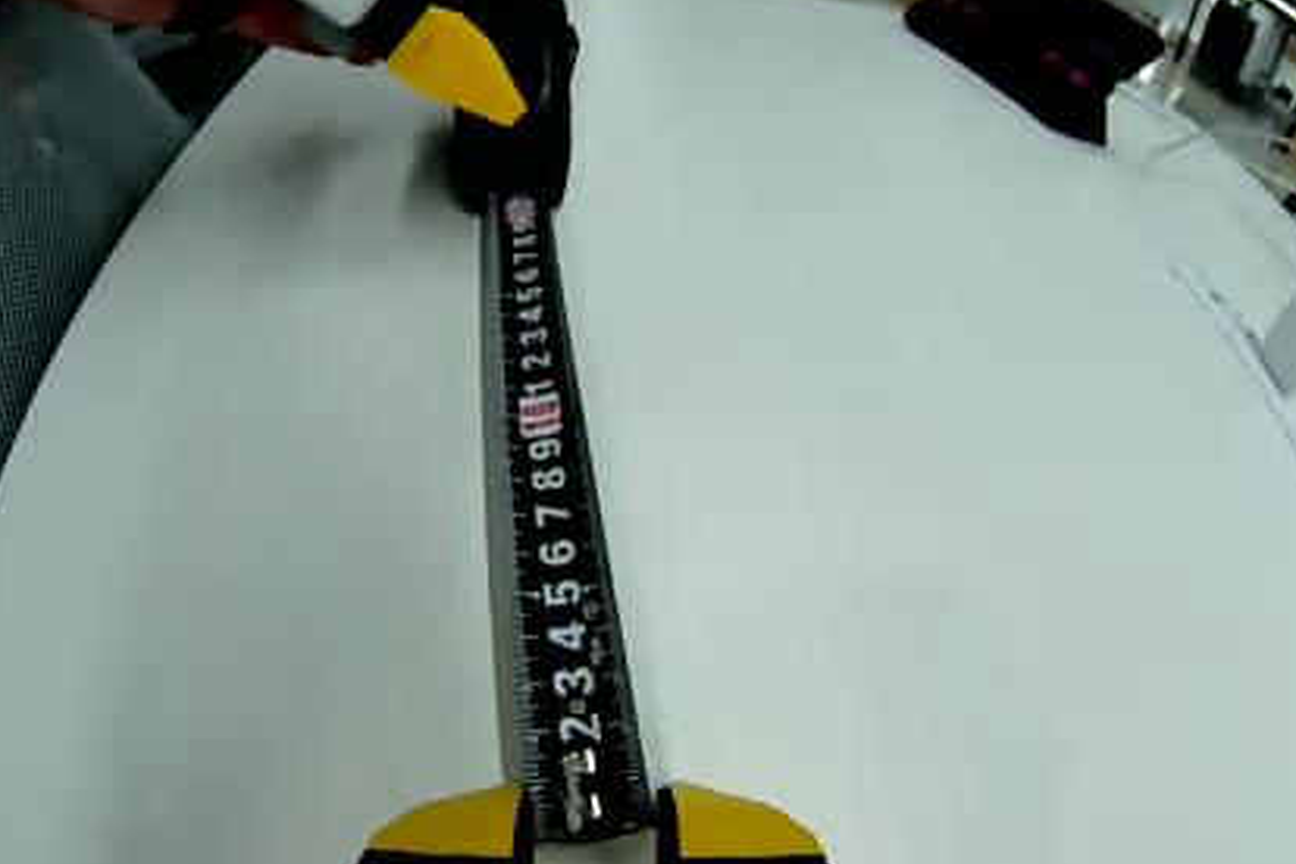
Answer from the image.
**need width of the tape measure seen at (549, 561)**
Approx. 2.5 cm

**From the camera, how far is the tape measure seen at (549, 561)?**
Approx. 14.8 cm

